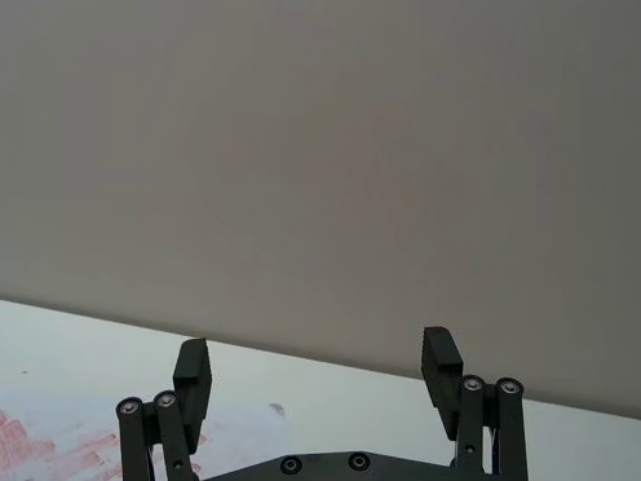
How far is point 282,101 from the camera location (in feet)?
1.254

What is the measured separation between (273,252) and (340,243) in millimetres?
59

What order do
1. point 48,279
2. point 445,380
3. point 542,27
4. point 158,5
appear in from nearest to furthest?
point 445,380 < point 542,27 < point 158,5 < point 48,279

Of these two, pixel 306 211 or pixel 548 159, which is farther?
pixel 306 211

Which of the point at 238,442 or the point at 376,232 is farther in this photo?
the point at 376,232

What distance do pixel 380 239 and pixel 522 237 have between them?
10.9 cm

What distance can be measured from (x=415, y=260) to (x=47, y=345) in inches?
12.60

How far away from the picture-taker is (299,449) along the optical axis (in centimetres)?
36.5

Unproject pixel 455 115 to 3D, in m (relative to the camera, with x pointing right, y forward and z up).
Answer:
(0.097, 0.363, 0.090)

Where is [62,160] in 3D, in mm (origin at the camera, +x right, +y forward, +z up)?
(-228, 438, 70)

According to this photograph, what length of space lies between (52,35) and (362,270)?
0.317 m

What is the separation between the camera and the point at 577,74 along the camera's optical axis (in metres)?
0.339

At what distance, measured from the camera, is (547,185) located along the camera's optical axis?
0.374 metres

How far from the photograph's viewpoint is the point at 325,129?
0.385 metres

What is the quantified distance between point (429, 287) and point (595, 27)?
0.726 feet

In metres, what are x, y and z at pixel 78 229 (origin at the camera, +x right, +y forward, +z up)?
(-0.224, 0.463, 0.010)

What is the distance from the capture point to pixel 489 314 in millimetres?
429

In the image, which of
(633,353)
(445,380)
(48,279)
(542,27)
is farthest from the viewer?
(48,279)

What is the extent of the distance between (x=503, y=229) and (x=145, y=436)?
1.069 ft

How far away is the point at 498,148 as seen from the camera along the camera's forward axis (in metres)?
0.367

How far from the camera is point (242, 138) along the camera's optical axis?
40.0 cm

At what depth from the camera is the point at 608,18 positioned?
1.065 feet

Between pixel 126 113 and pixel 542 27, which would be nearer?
pixel 542 27
